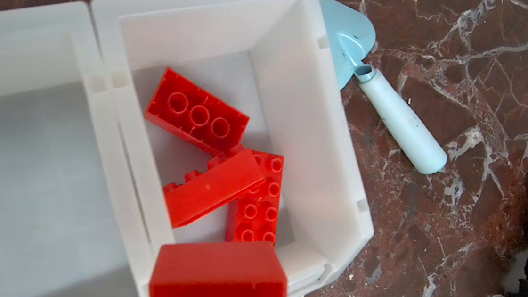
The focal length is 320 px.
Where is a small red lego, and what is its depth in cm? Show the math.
Pixel: (208, 190)
Edge pixels: (203, 172), (221, 206)
Apparent size = √((221 − 203)² + (206 − 172)²) = 38 px
True size ≈ 2.1 cm
Distance = focal length × true size / apparent size = 320 × 2.1 / 38 = 17.7 cm
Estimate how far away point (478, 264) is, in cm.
31.1
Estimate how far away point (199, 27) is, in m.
0.177
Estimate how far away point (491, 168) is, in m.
0.323
